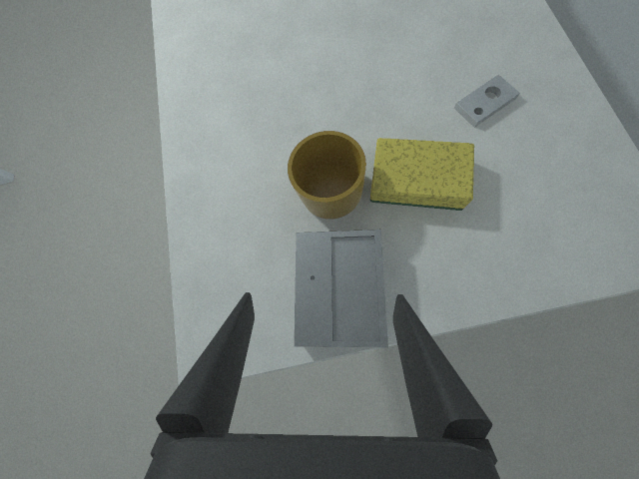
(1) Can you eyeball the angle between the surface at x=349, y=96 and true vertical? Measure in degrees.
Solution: 90°
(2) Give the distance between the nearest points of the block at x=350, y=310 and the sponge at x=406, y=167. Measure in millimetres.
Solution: 42 millimeters
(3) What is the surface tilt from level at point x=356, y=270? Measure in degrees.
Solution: 0°
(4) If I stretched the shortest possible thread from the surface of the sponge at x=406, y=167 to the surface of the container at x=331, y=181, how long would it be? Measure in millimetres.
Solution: 8 millimeters
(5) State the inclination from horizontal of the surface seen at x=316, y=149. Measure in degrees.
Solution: 87°
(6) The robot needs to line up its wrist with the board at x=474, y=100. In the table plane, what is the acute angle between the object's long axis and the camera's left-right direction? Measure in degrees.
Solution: 34°
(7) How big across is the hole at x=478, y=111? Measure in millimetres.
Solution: 11 millimeters
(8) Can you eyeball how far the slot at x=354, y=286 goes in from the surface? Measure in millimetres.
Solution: 4 millimeters
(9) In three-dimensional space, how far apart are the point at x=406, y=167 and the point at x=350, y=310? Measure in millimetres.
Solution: 164 millimeters
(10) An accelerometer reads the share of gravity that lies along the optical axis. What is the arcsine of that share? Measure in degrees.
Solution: 73°
